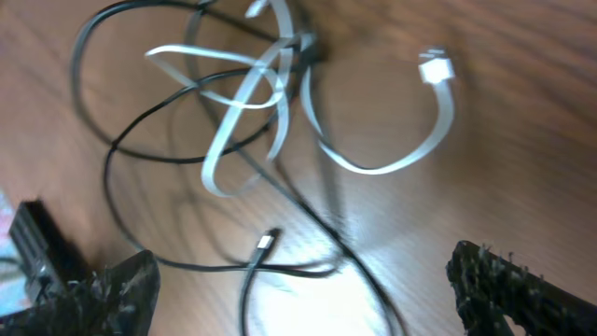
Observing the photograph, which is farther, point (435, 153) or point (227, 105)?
point (227, 105)

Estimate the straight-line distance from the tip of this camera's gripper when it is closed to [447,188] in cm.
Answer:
14.5

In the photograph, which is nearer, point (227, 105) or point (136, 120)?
point (227, 105)

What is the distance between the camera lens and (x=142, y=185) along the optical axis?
1.115 ft

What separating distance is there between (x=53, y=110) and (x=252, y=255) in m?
0.397

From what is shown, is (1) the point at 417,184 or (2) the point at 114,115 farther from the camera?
(2) the point at 114,115

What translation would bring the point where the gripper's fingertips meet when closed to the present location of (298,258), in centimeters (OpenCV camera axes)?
(0.2, 3.9, 15.0)

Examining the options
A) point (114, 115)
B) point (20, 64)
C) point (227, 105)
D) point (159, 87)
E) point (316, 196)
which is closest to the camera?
point (316, 196)

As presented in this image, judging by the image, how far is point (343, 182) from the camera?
23.1cm

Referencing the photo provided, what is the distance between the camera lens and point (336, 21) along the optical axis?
0.242m

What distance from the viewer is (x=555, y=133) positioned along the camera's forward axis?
174 mm

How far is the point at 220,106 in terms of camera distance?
292mm

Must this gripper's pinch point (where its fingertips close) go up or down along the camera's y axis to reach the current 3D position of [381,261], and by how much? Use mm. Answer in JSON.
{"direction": "down", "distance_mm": 33}

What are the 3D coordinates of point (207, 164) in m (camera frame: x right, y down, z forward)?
(-0.086, -0.002, 0.296)

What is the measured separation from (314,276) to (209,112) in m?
0.182

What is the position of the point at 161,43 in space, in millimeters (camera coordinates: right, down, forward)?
(-150, -138, 338)

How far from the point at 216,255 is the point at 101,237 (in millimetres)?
186

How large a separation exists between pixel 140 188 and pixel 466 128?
1.066 ft

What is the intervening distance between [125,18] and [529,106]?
0.428 meters

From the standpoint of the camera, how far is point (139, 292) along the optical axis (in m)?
0.086

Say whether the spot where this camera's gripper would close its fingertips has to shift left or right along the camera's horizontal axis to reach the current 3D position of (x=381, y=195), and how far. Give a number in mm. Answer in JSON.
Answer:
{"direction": "right", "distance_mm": 62}

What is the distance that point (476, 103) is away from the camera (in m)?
0.194

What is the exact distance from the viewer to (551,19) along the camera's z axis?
0.178m

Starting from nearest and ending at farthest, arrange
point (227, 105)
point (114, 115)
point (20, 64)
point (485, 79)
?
point (485, 79), point (227, 105), point (114, 115), point (20, 64)

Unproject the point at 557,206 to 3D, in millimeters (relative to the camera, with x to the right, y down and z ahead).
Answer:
(150, 23, 172)

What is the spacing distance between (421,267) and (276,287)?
0.117m

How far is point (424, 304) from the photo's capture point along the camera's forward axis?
0.200 m
